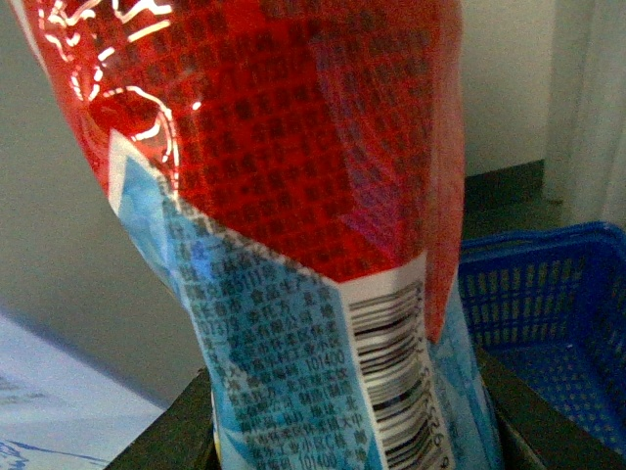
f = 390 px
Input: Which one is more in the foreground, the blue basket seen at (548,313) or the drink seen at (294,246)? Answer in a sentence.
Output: Between the blue basket seen at (548,313) and the drink seen at (294,246), the one more in the foreground is the drink.
